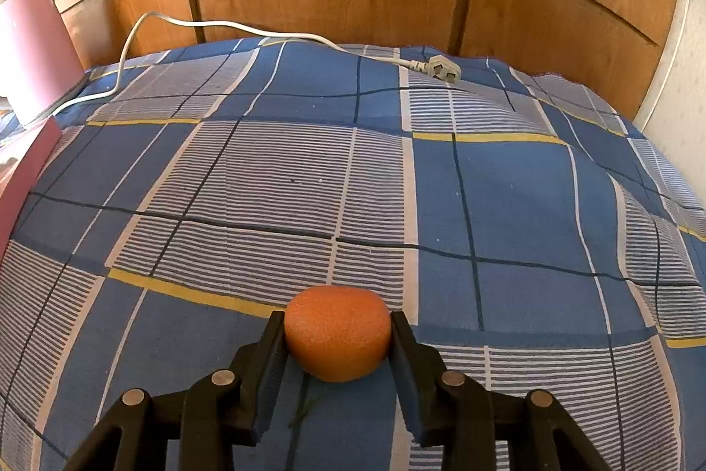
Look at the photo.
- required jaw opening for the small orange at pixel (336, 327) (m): 0.037
